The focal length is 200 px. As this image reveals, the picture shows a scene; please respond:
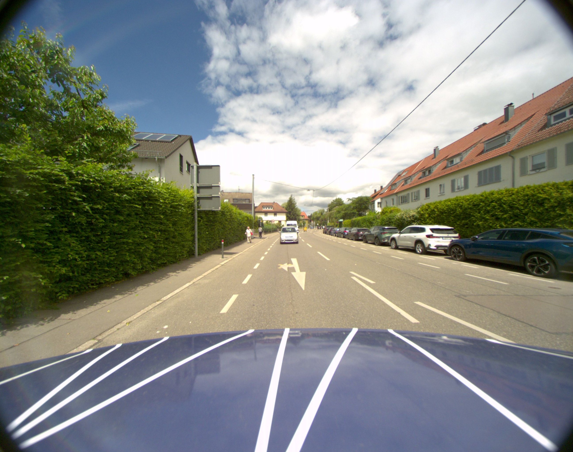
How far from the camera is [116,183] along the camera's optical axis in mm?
5178

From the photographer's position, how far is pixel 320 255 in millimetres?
11515

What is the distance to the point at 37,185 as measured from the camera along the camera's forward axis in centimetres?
353

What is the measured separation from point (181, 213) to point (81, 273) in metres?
4.43

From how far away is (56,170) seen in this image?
343 centimetres

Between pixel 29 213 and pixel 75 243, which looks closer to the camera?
pixel 29 213

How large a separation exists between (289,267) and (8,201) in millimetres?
7032

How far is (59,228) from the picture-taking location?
12.9 feet

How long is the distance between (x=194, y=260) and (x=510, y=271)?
1304 cm

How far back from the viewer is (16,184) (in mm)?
3210

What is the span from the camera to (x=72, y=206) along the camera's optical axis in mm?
3886

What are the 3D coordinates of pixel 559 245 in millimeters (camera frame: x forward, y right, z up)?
(5702, 7705, -494)

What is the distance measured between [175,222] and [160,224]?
805 millimetres

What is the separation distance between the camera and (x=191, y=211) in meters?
9.45

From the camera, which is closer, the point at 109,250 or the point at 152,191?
the point at 109,250

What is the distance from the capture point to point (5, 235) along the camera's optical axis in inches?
125

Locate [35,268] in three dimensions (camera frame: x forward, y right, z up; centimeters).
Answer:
(353, -443, -70)

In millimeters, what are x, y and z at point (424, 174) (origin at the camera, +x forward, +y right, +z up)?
(30453, 20645, 8133)

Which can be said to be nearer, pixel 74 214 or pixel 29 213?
pixel 29 213

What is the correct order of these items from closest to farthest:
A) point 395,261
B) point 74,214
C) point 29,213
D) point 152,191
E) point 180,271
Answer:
point 29,213
point 74,214
point 152,191
point 180,271
point 395,261

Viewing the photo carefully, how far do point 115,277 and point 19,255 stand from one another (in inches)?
86.1

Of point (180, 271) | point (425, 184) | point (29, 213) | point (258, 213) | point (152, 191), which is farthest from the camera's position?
point (258, 213)

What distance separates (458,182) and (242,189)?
43716 millimetres
